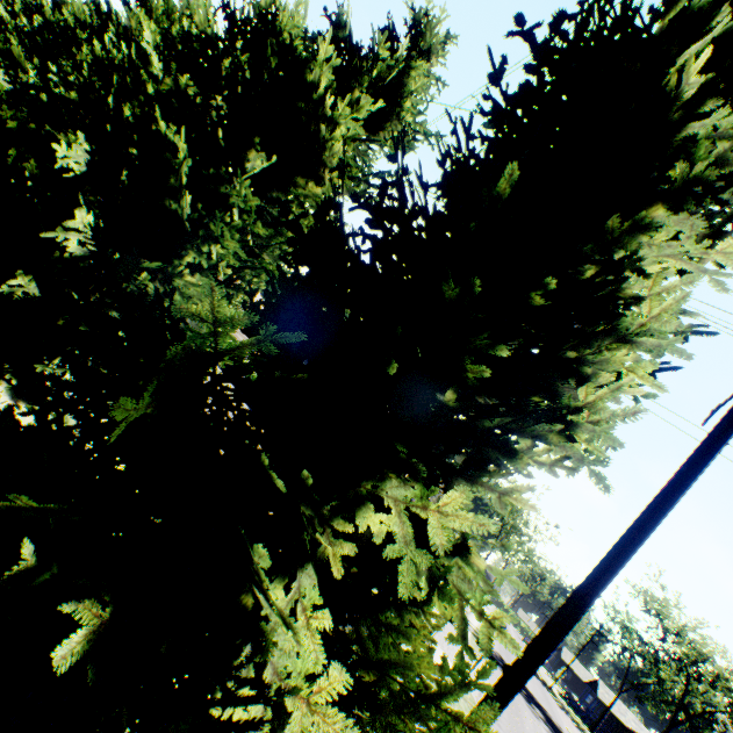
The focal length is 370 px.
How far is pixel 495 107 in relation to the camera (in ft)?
14.0

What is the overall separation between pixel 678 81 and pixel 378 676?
21.1ft

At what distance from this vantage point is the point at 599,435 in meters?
3.09

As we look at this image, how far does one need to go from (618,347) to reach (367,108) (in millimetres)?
6238

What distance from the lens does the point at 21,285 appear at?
18.4ft

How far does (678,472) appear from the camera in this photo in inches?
186

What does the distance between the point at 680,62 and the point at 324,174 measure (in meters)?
5.52

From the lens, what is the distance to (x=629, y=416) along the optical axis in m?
3.02

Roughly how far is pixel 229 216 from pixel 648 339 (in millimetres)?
6888

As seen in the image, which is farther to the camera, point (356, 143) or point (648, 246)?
point (356, 143)

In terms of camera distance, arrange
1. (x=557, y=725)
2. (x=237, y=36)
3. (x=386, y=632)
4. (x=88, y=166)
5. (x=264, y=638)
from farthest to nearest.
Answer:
1. (x=557, y=725)
2. (x=237, y=36)
3. (x=88, y=166)
4. (x=386, y=632)
5. (x=264, y=638)

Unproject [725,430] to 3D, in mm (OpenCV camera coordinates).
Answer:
(4627, 821, 4781)

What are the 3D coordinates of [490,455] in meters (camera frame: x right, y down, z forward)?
(1.14, 0.82, 3.40)

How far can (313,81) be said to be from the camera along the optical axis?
6.30m

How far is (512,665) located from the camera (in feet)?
14.1

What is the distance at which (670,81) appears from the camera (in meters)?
3.09

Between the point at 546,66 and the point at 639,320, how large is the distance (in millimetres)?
2775

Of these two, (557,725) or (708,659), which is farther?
(708,659)

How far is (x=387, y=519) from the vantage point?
262 centimetres

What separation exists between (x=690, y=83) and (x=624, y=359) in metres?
2.25

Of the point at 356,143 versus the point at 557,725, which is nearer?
the point at 356,143

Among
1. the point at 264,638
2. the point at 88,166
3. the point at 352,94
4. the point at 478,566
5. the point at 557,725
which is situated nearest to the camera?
the point at 264,638

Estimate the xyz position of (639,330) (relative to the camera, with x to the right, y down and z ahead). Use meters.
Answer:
(2.38, -0.32, 3.23)
